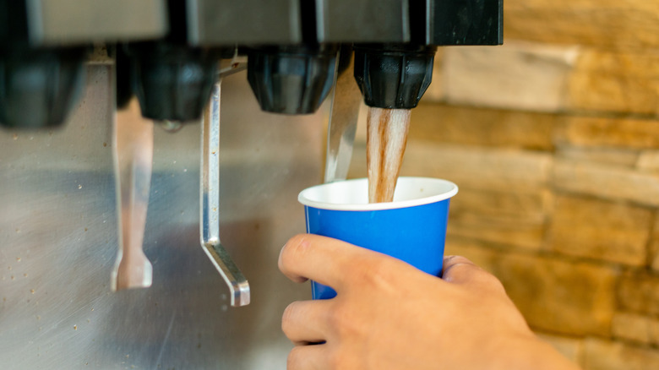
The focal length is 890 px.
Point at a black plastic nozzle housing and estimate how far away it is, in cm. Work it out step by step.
Location: (171, 79)
Edges: (131, 64), (209, 93)
Size in the image = sqrt((209 - 131)**2 + (93 - 64)**2) = 83 px
Real size ~ 3.9 cm
Depth = focal length * real size / size in the image = 890 * 3.9 / 83 = 41.8 cm
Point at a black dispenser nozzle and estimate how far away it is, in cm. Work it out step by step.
Location: (291, 77)
Edges: (249, 82), (334, 72)
Size in the image = sqrt((334 - 249)**2 + (82 - 72)**2) = 86 px
Real size ~ 4.3 cm
Depth = focal length * real size / size in the image = 890 * 4.3 / 86 = 44.5 cm
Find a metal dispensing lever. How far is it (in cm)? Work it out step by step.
Location: (213, 198)
Edges: (220, 71), (231, 304)
Size in the image = sqrt((231 - 220)**2 + (304 - 71)**2) = 233 px
Real size ~ 13.7 cm
Depth = focal length * real size / size in the image = 890 * 13.7 / 233 = 52.3 cm
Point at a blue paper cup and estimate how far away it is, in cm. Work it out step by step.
Location: (383, 220)
Edges: (306, 214), (446, 221)
Size in the image = sqrt((446 - 306)**2 + (221 - 214)**2) = 140 px
Real size ~ 8.3 cm
Depth = focal length * real size / size in the image = 890 * 8.3 / 140 = 52.8 cm
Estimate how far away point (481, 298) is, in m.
0.502
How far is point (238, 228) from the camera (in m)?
0.637
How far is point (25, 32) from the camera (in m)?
0.368
